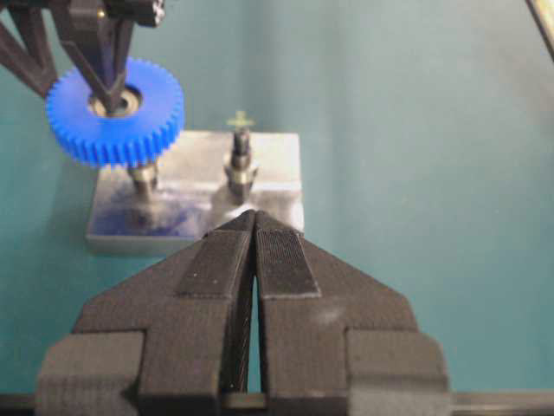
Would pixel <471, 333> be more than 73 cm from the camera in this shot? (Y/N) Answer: N
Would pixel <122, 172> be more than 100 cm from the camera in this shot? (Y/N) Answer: N
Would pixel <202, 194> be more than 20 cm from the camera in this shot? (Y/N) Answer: Y
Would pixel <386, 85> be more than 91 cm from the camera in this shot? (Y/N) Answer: N
